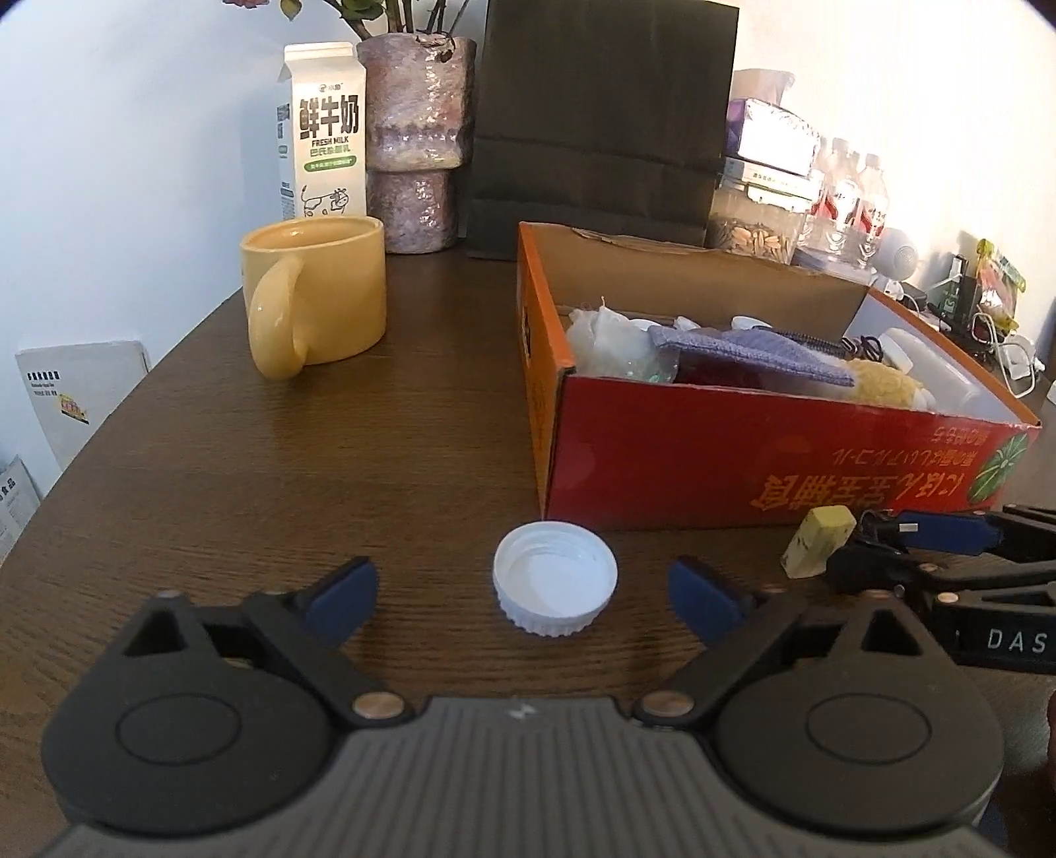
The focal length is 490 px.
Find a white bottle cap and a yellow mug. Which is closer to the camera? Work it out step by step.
White bottle cap: pixel (554, 581), depth ~ 15.6 cm
Yellow mug: pixel (313, 297), depth ~ 25.7 cm
Compare the depths: 15.6 < 25.7
Closer to the camera: white bottle cap
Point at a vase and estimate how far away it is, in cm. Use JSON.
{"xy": [416, 146], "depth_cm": 41.1}
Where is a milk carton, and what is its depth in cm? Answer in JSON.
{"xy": [323, 132], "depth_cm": 35.7}
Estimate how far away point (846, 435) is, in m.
0.169
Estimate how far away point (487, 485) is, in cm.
21.5
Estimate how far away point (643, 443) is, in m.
0.166
